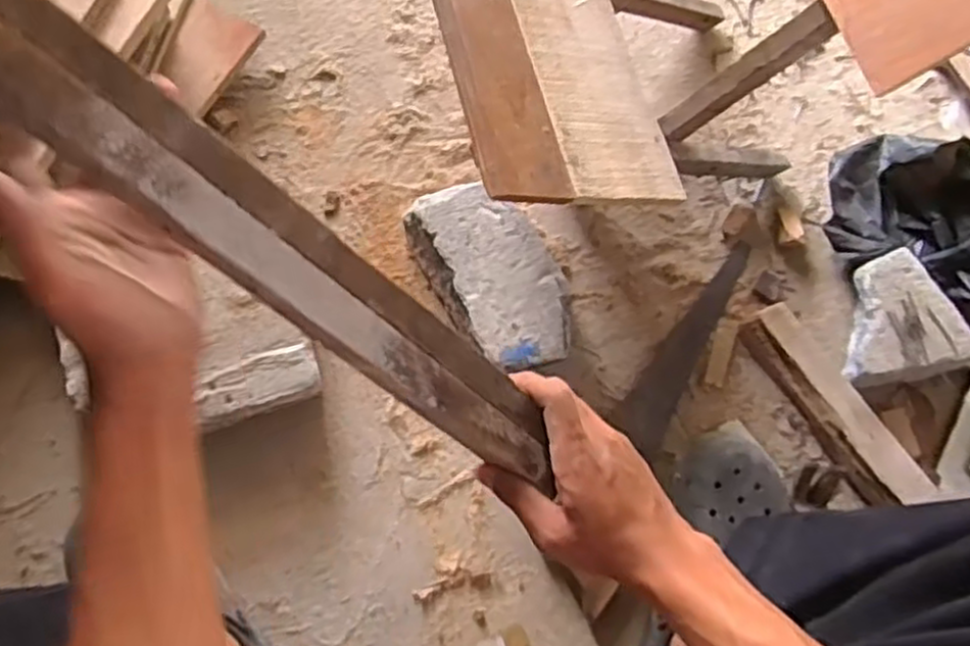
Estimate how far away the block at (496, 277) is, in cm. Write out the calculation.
Endpoints: (444, 189), (547, 367)
Actual size ≈ 21.7 cm
Apparent size = √((547 - 444)² + (367 - 189)²) = 206 px
Focal length ≈ 760 px
Distance from the camera = focal length × actual size / apparent size = 760 × 21.7 / 206 = 80.1 cm
